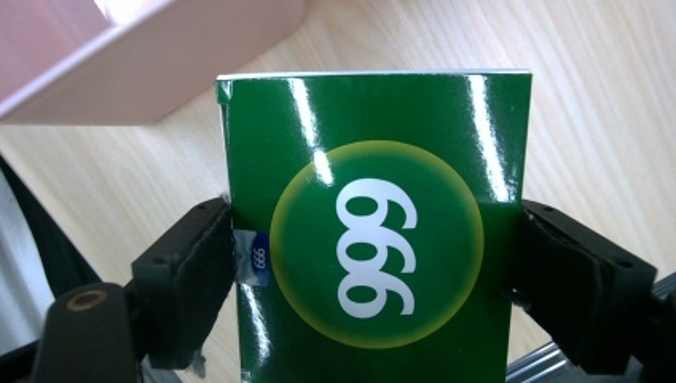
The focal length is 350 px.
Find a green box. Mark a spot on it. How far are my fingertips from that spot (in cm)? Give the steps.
Where the fingertips would meet: pixel (364, 218), depth ≈ 11.2 cm
Green box: pixel (377, 155), depth ≈ 8.4 cm
Ahead = object depth - fingertip depth = 8.4 - 11.2 = -2.8 cm
Right of the fingertips ≈ 0.1 cm
Down from the fingertips ≈ -1.7 cm
Straight-line distance = √(ahead² + right² + down²) = √((-2.8)² + 0.1² + (-1.7)²) = 3.3 cm
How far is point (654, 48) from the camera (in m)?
0.244
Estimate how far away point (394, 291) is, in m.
0.090
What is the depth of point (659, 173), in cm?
26.1
